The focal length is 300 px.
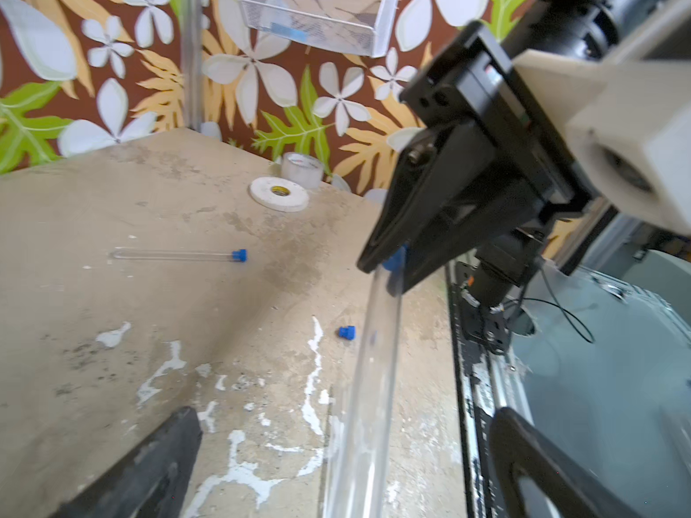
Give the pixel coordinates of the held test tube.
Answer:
(362, 385)

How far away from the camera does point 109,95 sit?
58.5 cm

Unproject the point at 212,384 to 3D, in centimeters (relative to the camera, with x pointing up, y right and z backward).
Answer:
(-11.6, -13.1, -29.6)

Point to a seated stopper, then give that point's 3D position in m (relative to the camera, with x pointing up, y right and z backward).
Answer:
(395, 261), at (-0.001, 0.026, -0.158)

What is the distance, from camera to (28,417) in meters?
0.23

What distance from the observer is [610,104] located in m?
0.08

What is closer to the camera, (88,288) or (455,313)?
(88,288)

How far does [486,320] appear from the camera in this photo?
1.582 ft

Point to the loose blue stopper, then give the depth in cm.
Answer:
(347, 332), 38.5 cm

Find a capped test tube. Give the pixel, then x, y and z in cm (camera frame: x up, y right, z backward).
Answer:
(180, 256), at (0.4, -23.0, -41.4)

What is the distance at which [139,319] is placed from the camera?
32.6 cm

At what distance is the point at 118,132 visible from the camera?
24.80 inches

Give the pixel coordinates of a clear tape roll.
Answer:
(300, 172)

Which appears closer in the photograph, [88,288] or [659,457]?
[88,288]

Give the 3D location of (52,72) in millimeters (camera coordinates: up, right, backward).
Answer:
(284, -477, -481)

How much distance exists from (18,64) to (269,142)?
0.46 m

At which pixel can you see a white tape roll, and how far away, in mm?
(290, 200), 601 mm

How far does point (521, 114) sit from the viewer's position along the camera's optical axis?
13.1cm

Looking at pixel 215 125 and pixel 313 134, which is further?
pixel 215 125

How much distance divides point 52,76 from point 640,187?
0.74 m

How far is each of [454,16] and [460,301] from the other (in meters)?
0.52

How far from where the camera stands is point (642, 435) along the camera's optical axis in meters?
0.40

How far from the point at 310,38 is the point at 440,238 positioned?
0.60 metres
